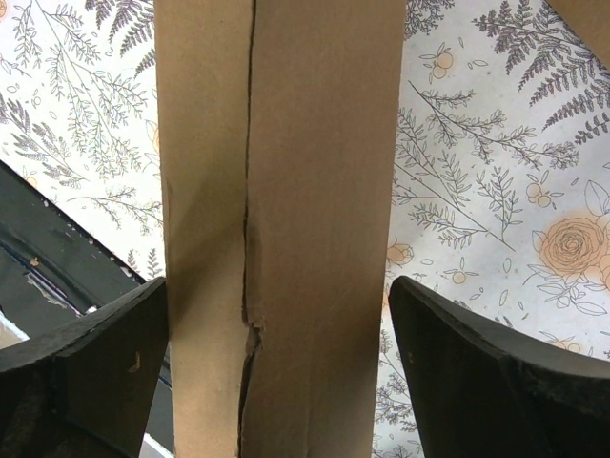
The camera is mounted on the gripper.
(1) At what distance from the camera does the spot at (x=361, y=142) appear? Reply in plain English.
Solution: The spot at (x=361, y=142) sits about 4.7 inches away.
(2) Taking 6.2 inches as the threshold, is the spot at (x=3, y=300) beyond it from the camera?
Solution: Yes
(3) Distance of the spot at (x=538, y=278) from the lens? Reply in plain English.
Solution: Close to 11.7 inches.
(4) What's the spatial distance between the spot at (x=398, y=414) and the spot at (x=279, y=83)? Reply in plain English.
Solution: It comes to 12.3 inches.
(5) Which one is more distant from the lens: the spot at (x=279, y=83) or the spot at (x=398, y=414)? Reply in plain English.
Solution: The spot at (x=398, y=414) is farther.
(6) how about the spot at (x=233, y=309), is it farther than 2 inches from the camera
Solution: Yes
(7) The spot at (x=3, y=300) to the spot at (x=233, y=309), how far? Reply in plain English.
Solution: Roughly 14.1 inches.
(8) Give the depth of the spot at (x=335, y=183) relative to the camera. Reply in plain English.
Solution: The depth is 4.5 inches.
